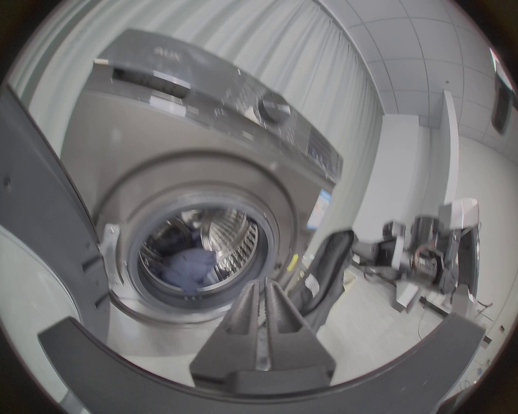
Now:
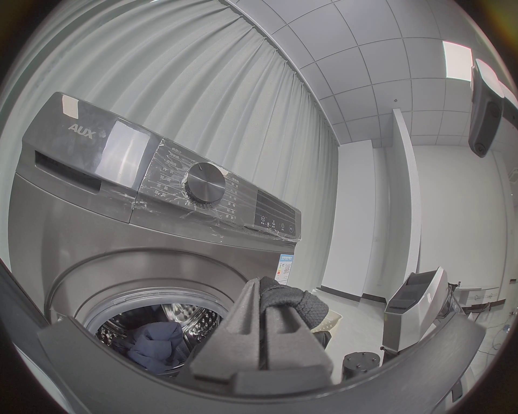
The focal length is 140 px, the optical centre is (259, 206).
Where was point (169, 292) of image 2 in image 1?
[230, 198]
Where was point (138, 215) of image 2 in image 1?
[219, 122]
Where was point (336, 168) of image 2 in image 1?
[377, 138]
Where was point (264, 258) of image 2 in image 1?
[309, 187]
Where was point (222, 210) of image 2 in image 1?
[285, 133]
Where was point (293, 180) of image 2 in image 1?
[333, 140]
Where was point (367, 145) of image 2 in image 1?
[414, 121]
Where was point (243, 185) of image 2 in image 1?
[301, 118]
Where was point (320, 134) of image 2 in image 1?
[366, 98]
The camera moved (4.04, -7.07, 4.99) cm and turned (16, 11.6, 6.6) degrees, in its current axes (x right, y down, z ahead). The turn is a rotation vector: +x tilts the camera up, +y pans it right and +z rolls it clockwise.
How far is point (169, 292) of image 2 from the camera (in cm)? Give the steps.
In image 1: (230, 198)
Lens distortion: too large to triangulate
Depth: about 16.6 cm
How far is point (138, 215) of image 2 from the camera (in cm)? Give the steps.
In image 1: (219, 122)
Lens distortion: too large to triangulate
Depth: about 13.8 cm
